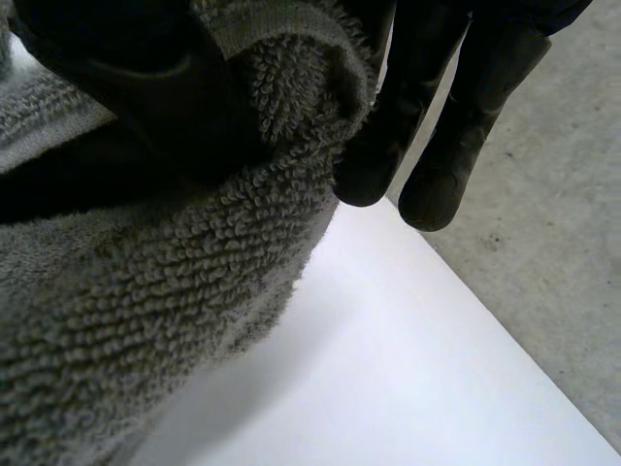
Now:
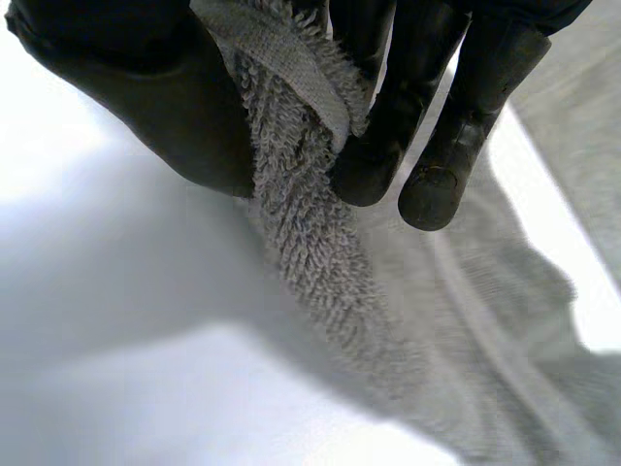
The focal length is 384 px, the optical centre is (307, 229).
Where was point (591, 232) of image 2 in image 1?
[467, 278]
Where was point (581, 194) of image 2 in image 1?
[448, 243]
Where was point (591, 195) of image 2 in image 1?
[456, 242]
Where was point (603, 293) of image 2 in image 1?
[492, 343]
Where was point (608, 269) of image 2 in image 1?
[493, 311]
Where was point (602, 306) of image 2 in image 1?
[493, 359]
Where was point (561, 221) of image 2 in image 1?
[435, 278]
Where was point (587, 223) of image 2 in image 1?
[461, 270]
